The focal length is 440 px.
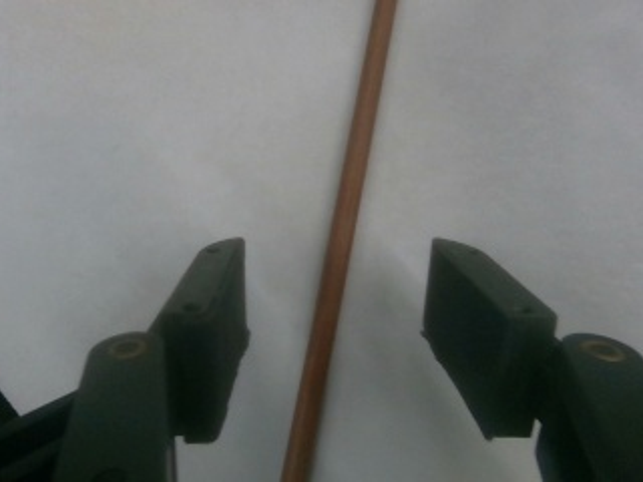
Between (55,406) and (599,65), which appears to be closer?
(55,406)

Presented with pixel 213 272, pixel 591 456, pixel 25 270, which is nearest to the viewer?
pixel 591 456

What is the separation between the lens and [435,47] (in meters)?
0.13

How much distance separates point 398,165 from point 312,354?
0.06m

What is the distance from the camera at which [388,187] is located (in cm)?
12.9

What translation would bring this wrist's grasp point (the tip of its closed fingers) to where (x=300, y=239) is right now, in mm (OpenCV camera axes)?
(-9, -7, 15)

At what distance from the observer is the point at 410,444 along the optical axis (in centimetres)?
12.8

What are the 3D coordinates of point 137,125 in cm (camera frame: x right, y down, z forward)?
(-5.5, -3.4, 12.7)

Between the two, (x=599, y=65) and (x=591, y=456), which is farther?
(x=599, y=65)

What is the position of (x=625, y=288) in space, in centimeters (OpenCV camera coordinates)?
(8.8, 1.4, 13.1)

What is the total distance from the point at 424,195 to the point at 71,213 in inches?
4.12

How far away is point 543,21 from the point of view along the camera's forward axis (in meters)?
0.13

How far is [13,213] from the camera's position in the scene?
125mm

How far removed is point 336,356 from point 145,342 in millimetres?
70

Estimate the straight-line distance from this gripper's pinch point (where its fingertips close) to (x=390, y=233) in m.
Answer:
0.03

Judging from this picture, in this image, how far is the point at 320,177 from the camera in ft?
0.42

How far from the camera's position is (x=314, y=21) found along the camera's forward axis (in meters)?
0.13

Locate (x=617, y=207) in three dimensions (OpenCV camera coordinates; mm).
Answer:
(86, -10, 131)

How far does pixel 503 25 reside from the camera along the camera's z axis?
0.428 ft

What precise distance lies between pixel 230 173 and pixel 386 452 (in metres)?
0.09

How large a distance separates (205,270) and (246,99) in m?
0.06

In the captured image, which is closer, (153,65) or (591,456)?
(591,456)

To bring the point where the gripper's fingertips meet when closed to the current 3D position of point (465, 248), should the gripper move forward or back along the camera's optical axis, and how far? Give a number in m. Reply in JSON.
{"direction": "back", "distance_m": 0.020}

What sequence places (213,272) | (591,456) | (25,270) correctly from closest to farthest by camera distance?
(591,456) → (213,272) → (25,270)

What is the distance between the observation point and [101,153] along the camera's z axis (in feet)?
0.41

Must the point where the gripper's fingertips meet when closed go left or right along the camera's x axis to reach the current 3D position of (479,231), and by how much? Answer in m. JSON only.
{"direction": "right", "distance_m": 0.043}

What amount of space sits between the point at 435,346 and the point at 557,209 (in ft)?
0.21
